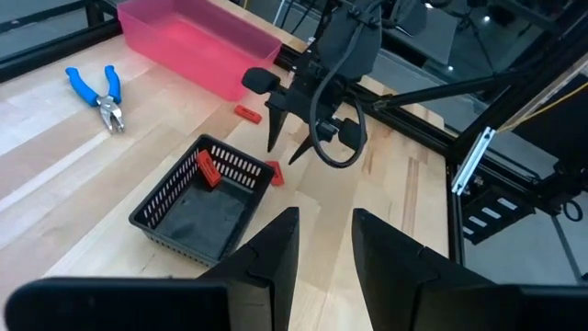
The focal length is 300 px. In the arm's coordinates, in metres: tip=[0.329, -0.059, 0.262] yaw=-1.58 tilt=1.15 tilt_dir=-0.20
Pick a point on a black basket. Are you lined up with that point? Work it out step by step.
Black basket: at (190, 216)
Going straight down, the gripper lands: below the image
Gap right in the image ≈ -0.049 m
Gap up in the image ≈ 0.159 m
Image right, in the arm's axes = (cos(yaw), sin(yaw)) = (cos(-1.58), sin(-1.58)) = (-0.009, -1.000)
Image up, in the arm's axes = (-sin(yaw), cos(yaw)) = (1.000, -0.009)
Move = gap right * image right + gap up * image up = -0.049 * (-0.009, -1.000) + 0.159 * (1.000, -0.009) = (0.159, 0.048) m
New position = tip + move = (0.329, -0.059) + (0.159, 0.048) = (0.488, -0.011) m
Distance to move = sqrt(0.159^2 + 0.048^2) = 0.166 m
Lined up (within 0.02 m)? 0.166 >= 0.02, so no
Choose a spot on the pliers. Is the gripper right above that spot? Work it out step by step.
Pliers: at (108, 101)
Going straight down, the gripper lands: below the image
Gap right in the image ≈ -0.207 m
Gap up in the image ≈ 0.309 m
Image right, in the arm's axes = (cos(yaw), sin(yaw)) = (cos(-1.58), sin(-1.58)) = (-0.009, -1.000)
Image up, in the arm's axes = (-sin(yaw), cos(yaw)) = (1.000, -0.009)
Move = gap right * image right + gap up * image up = -0.207 * (-0.009, -1.000) + 0.309 * (1.000, -0.009) = (0.311, 0.204) m
New position = tip + move = (0.329, -0.059) + (0.311, 0.204) = (0.640, 0.145) m
Distance to move = sqrt(0.311^2 + 0.204^2) = 0.372 m
Lined up (within 0.02 m)? 0.372 >= 0.02, so no
